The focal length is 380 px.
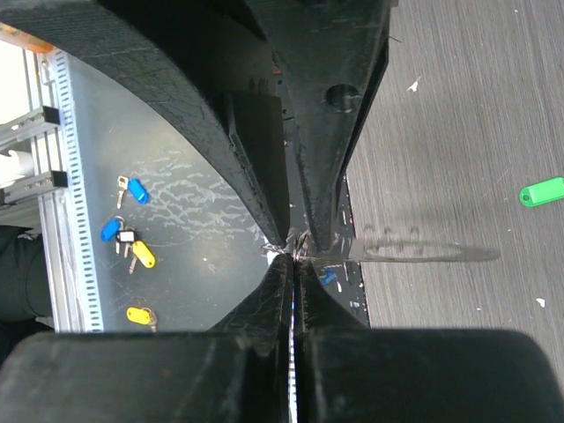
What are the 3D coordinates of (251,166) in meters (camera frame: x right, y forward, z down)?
(-0.009, 0.116, -0.013)

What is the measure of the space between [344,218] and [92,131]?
0.467m

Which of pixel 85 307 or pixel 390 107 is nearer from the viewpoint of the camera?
pixel 390 107

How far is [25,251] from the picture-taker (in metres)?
0.782

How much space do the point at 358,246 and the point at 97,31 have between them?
1.427 feet

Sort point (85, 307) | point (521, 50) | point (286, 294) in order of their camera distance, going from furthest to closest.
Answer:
1. point (85, 307)
2. point (521, 50)
3. point (286, 294)

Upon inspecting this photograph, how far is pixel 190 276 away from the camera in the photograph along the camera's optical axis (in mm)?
585

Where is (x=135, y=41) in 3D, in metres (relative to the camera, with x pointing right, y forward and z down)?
(-0.027, 0.073, -0.032)

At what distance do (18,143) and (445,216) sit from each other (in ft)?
2.518

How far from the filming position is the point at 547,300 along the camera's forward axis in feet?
1.280

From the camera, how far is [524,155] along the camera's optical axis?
39.8 cm

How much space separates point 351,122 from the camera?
0.308 ft

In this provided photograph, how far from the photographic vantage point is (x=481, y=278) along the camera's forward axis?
16.43 inches

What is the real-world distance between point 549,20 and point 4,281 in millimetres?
976

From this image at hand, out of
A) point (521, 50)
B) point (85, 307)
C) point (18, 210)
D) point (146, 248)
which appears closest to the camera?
point (521, 50)

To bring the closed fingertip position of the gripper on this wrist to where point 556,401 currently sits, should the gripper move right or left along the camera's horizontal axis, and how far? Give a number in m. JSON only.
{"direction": "right", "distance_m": 0.018}

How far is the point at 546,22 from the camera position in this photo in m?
0.387

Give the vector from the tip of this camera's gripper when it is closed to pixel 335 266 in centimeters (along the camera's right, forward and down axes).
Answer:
(6.5, 34.2, 5.1)

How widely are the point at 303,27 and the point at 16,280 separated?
0.893 m

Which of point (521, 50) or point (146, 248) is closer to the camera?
point (521, 50)

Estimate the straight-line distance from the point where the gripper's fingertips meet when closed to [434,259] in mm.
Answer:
339

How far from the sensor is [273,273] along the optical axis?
0.118m

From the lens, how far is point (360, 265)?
0.477 metres

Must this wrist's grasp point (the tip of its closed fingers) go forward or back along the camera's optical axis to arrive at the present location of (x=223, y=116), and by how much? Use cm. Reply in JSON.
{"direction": "back", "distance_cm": 4.7}

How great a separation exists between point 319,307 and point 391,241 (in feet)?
1.284

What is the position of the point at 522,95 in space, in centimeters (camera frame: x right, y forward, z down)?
(26.1, 39.8, -12.6)

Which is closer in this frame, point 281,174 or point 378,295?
point 281,174
